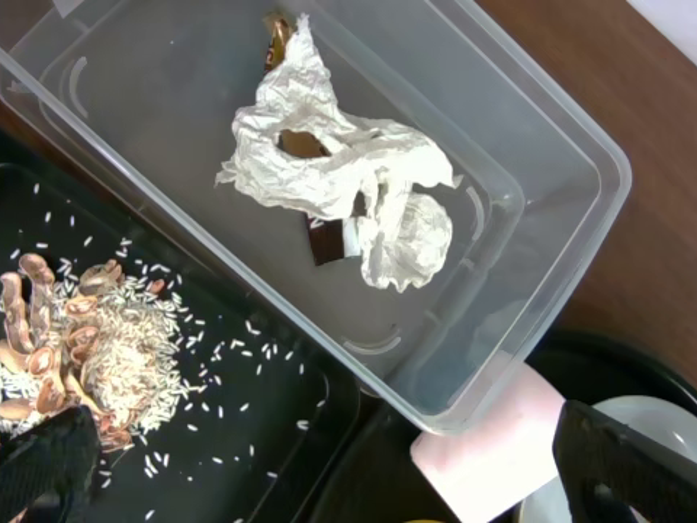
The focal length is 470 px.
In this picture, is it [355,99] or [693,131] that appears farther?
[693,131]

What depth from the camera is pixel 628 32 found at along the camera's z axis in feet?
1.377

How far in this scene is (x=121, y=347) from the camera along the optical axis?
0.890ft

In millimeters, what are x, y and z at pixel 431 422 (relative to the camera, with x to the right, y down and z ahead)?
(38, 73, 215)

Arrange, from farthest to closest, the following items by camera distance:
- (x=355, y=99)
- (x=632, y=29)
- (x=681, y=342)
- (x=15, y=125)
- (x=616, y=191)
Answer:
(x=632, y=29), (x=681, y=342), (x=355, y=99), (x=15, y=125), (x=616, y=191)

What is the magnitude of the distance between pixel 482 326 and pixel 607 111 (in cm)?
25.2

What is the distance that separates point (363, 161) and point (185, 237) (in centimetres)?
12.3

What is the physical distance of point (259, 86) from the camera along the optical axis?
0.294 metres

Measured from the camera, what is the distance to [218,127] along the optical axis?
0.311m

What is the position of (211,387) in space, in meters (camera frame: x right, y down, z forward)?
(-0.085, 0.078, 0.288)

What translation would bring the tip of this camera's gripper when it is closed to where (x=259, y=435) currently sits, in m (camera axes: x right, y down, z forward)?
(-0.051, 0.074, 0.196)

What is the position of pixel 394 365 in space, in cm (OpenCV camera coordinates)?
(3.0, 6.9, 31.4)

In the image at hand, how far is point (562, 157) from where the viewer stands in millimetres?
287

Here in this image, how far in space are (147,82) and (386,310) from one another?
0.219m

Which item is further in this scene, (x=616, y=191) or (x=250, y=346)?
(x=250, y=346)

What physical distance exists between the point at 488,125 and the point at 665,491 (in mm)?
283

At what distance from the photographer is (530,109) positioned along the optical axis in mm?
276

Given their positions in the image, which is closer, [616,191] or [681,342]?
[616,191]

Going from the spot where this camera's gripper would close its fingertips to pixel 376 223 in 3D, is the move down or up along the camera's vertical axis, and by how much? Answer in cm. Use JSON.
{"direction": "up", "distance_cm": 5.7}

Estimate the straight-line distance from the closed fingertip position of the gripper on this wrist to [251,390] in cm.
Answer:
21.2

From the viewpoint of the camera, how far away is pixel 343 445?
0.301m

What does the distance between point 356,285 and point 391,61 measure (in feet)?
0.526

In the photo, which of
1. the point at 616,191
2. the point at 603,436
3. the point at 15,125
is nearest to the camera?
the point at 603,436

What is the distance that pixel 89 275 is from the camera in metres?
0.276

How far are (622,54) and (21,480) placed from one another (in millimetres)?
498

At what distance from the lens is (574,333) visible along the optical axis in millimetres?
346

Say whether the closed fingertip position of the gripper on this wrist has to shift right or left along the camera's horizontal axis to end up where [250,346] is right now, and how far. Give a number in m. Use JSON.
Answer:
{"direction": "left", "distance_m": 0.058}
